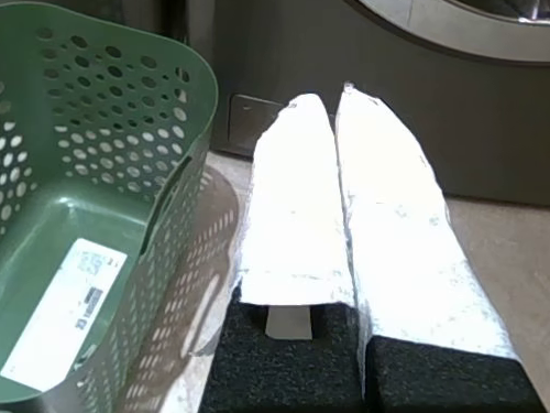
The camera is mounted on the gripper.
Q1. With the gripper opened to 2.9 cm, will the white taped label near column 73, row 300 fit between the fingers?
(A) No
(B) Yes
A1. A

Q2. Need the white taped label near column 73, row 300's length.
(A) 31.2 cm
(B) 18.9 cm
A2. B

